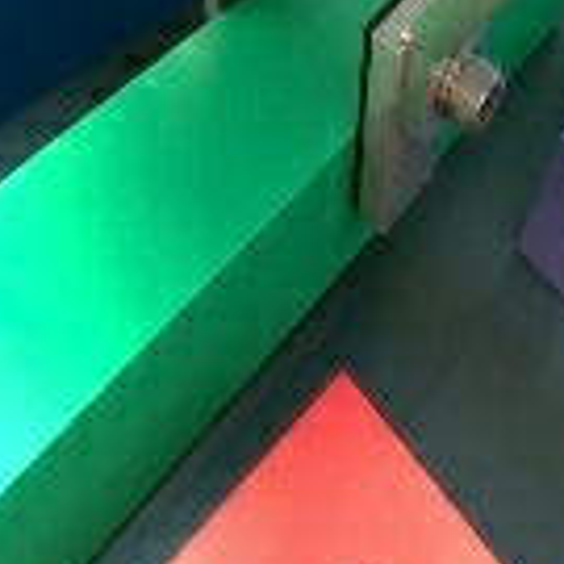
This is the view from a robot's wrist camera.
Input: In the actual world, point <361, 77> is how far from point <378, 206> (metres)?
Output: Just about 0.02 m.
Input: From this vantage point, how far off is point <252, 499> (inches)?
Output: Close to 4 in.
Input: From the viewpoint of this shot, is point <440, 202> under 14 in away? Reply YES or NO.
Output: YES
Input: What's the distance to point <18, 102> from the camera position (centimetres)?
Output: 17 cm from the camera.
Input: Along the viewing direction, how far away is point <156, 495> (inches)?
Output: It's roughly 5 in from the lens.
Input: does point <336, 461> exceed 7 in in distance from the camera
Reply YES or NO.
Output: NO
